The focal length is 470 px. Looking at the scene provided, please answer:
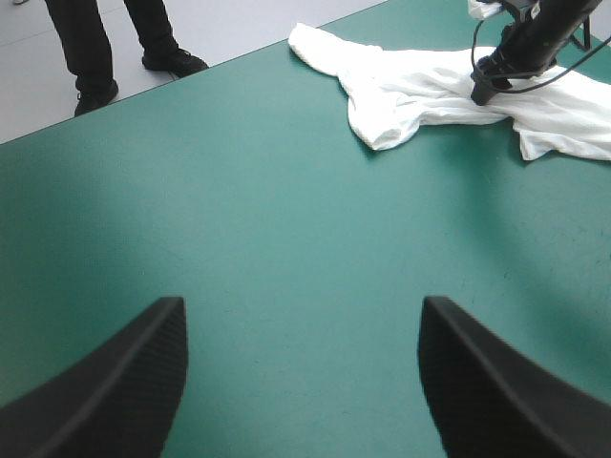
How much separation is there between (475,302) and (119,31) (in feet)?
6.842

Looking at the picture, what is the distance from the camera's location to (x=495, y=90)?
1.978 feet

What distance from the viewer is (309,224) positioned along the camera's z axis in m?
0.570

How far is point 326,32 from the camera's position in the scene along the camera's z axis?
30.50 inches

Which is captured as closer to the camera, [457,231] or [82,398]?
[82,398]

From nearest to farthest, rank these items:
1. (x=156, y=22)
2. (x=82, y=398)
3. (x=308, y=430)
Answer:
(x=82, y=398)
(x=308, y=430)
(x=156, y=22)

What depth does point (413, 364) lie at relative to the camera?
0.470 meters

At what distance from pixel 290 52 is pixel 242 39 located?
1378 millimetres

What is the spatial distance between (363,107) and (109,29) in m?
1.849

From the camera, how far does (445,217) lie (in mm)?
574

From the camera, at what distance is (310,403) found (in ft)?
1.480

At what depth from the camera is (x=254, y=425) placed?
44.1cm

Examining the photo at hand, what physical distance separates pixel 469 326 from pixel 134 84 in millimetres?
2006

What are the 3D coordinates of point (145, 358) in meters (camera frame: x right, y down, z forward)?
(-0.030, 0.030, 0.092)

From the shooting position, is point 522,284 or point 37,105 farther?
point 37,105

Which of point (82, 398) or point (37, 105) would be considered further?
point (37, 105)

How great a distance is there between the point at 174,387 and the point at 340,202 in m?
0.488

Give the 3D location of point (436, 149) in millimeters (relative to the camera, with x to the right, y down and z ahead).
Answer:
(182, -76, 638)

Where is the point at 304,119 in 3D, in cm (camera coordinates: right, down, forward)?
(0.3, -12.4, 67.7)

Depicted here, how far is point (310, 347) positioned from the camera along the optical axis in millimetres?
482

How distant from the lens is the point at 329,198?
593 millimetres

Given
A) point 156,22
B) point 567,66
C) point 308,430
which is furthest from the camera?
point 156,22

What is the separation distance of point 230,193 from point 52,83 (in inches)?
67.32
